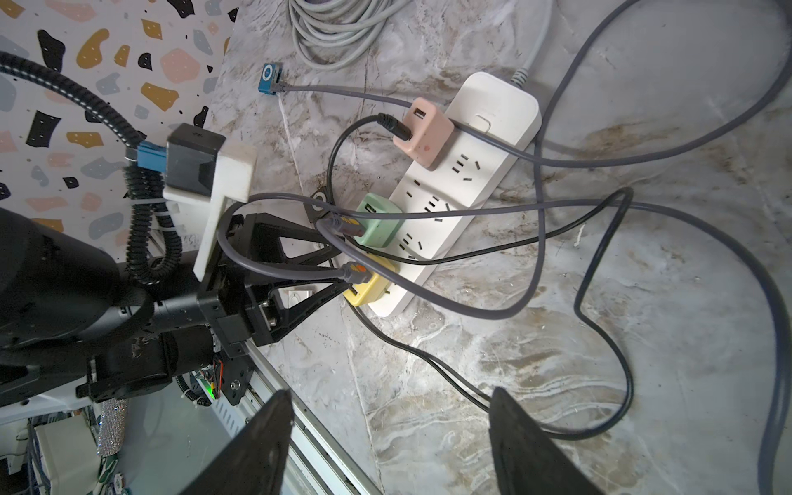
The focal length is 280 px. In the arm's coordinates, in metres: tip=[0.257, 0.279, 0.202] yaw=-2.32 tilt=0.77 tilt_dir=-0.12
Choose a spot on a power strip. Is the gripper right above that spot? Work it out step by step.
Power strip: pixel (493, 111)
Spot straight below the gripper: (490, 331)
Error right in the picture ≈ 0.016 m
Error up in the picture ≈ 0.174 m
Picture right, in the arm's axes = (cos(yaw), sin(yaw)) = (cos(-2.32), sin(-2.32)) = (-0.681, -0.732)
Picture up, in the arm's axes = (-sin(yaw), cos(yaw)) = (0.732, -0.681)
Move = error right · picture right + error up · picture up = 0.016 · (-0.681, -0.732) + 0.174 · (0.732, -0.681) = (0.116, -0.130) m
Goal = tip + move = (0.257, 0.279) + (0.116, -0.130) = (0.373, 0.149) m
Distance to move = √(0.116² + (-0.130)²) = 0.174 m
Lined up (within 0.02 m)? 0.174 ≥ 0.02, so no
